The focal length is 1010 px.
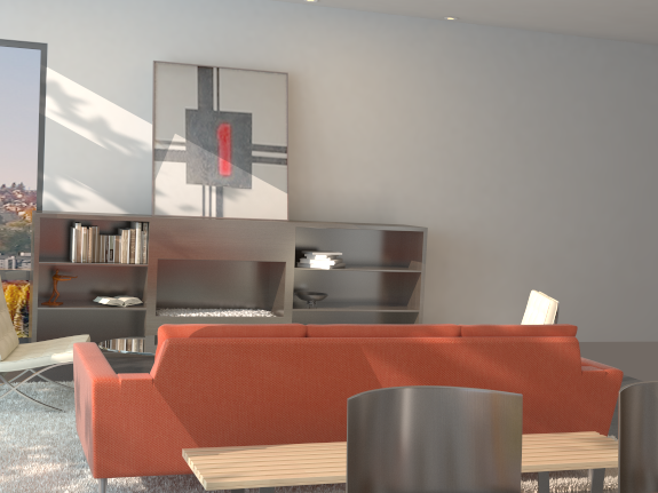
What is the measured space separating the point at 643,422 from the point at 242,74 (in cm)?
680

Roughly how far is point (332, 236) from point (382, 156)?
0.94m

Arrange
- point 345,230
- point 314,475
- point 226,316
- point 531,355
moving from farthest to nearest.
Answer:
1. point 345,230
2. point 226,316
3. point 531,355
4. point 314,475

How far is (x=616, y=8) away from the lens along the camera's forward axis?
871cm

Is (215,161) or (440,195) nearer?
(215,161)

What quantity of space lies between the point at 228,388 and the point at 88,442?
0.67 metres

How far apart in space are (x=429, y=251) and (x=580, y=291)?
5.87ft

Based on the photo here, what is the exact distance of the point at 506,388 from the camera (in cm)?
484

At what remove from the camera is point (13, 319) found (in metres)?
8.82

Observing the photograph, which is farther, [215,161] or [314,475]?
[215,161]

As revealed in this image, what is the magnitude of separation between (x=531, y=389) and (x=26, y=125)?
5519mm

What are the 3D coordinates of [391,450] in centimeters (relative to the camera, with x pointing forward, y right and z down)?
(256, 16, 52)

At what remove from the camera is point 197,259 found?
28.0 ft

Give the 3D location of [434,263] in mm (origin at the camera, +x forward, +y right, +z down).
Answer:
(9961, 1038, 170)

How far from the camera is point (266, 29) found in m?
9.27

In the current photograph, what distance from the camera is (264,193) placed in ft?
29.6

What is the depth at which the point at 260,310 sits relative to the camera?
8736 mm

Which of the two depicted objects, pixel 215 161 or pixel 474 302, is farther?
pixel 474 302

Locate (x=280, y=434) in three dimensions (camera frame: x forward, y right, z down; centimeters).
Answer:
(454, -21, 84)

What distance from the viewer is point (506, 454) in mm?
2577

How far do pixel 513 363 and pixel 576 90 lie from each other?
614 cm

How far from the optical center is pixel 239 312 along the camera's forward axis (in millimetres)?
8682

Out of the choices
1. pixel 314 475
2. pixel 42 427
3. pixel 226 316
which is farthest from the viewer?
pixel 226 316
